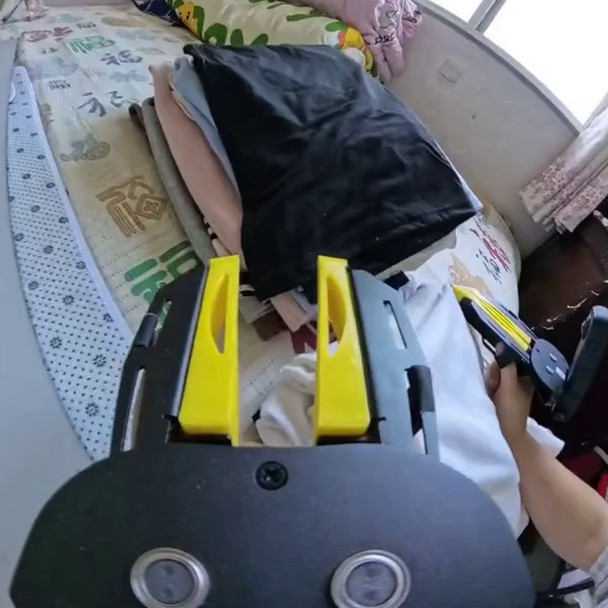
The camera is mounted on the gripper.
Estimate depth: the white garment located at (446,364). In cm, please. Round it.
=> 25 centimeters
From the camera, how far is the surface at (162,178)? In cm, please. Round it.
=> 32 centimeters
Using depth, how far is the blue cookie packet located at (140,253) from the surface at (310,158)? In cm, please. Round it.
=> Not visible
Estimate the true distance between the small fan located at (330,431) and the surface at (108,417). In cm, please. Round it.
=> Not visible
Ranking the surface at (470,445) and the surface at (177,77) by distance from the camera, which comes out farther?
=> The surface at (177,77)
